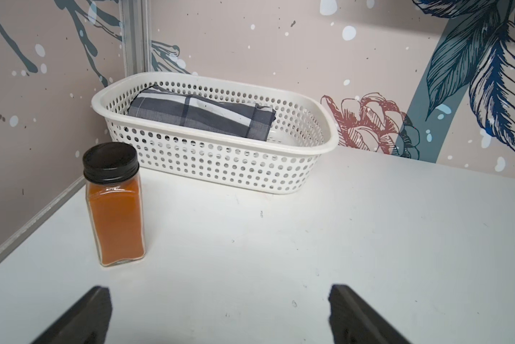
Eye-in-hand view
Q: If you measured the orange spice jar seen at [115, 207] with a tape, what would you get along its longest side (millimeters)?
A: 110mm
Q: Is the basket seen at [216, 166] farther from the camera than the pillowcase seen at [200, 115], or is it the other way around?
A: The pillowcase
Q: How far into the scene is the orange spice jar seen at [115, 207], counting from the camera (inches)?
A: 8.0in
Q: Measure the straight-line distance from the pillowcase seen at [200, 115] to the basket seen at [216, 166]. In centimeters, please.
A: 11.4cm
